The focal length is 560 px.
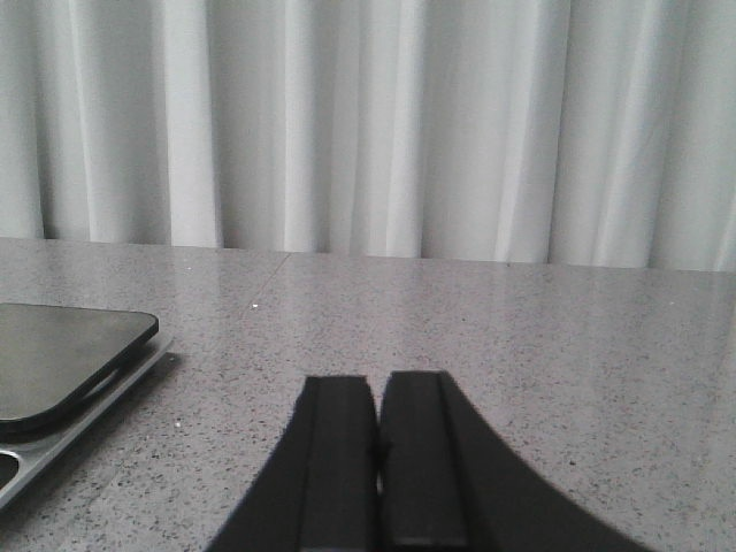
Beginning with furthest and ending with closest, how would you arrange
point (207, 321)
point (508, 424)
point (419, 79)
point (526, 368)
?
1. point (419, 79)
2. point (207, 321)
3. point (526, 368)
4. point (508, 424)

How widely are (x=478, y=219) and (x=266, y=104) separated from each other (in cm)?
30.8

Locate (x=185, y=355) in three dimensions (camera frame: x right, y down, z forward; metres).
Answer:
(-0.133, 0.069, 0.423)

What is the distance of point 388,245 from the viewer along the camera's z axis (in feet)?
2.405

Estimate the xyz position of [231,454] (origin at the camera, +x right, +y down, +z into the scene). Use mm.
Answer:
(-72, 104, 308)

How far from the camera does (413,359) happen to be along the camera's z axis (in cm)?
43.0

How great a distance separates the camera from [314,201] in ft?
2.394

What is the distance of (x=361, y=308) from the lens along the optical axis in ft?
1.739

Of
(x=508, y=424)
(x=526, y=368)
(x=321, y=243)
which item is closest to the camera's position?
(x=508, y=424)

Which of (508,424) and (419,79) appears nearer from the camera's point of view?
(508,424)

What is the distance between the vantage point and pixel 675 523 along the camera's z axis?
268 mm

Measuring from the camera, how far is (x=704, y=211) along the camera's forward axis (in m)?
0.710

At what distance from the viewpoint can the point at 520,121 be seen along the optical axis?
0.673 metres

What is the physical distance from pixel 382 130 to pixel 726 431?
0.490 metres

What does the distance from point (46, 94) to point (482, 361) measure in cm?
63.9

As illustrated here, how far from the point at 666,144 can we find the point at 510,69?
8.07 inches

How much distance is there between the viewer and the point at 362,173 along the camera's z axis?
0.731 metres

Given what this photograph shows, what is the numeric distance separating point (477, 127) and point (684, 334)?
336mm

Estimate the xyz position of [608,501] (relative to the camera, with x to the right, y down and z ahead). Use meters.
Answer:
(0.120, 0.118, 0.281)

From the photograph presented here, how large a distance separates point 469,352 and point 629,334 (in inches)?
6.16

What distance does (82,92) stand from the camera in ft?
2.263

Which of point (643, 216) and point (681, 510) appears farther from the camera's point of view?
point (643, 216)
